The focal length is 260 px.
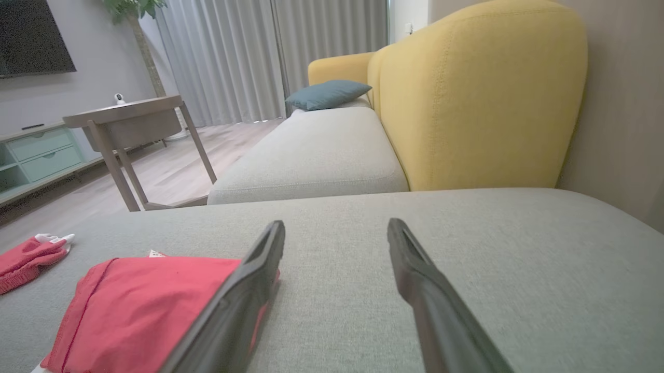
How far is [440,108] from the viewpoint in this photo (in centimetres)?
51.3

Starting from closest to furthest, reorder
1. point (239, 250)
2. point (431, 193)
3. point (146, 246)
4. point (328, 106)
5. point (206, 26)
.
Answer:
1. point (239, 250)
2. point (146, 246)
3. point (431, 193)
4. point (328, 106)
5. point (206, 26)

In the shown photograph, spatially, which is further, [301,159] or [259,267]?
[301,159]

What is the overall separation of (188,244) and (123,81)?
3500 mm

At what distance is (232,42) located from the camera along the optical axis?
3.366 meters

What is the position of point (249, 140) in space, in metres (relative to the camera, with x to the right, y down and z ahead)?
(-0.889, -0.717, 2.741)

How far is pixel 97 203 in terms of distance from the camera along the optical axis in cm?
165.6

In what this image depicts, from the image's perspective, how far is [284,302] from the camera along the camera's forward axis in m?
0.266

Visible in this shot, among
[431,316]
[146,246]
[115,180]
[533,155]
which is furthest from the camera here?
[115,180]

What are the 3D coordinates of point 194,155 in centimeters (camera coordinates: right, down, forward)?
(-132.5, -49.5, 243.3)

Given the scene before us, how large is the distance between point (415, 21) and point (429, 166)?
1.816 metres

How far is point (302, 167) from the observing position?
713 millimetres

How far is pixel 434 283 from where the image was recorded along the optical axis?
0.077 meters

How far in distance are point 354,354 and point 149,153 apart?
11.052ft

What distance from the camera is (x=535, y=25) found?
1.402 ft

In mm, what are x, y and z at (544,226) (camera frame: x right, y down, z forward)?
(287, 27, 339)

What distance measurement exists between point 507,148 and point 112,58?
147.63 inches

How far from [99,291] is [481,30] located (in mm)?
673

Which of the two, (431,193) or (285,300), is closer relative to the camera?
(285,300)

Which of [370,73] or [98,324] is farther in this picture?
[370,73]

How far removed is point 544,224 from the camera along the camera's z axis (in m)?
0.346

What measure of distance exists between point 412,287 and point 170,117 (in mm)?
1353

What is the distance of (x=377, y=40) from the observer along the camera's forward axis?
10.670 ft
